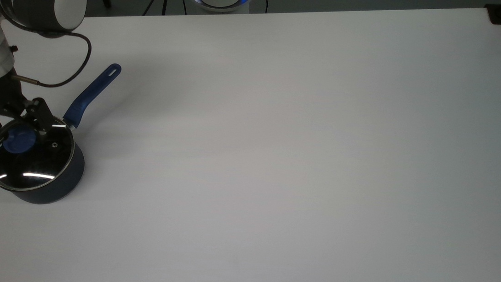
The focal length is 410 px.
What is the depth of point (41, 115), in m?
0.705
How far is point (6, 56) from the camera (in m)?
0.622
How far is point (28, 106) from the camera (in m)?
0.697
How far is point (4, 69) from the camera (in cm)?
62.5
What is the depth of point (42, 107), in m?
0.705
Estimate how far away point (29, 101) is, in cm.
69.7
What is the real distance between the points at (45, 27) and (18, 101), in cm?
17.3
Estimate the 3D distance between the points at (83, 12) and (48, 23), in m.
0.057
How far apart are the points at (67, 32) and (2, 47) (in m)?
0.100
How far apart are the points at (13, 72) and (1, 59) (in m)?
0.049
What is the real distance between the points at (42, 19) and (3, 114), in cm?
23.9
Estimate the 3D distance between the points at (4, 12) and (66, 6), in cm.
10.1
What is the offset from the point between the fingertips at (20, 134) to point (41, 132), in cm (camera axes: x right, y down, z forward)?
5.5, -0.2, -3.0
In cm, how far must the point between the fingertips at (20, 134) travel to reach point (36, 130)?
6.7
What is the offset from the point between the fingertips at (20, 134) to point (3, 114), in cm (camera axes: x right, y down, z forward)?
0.6, -3.2, -6.1
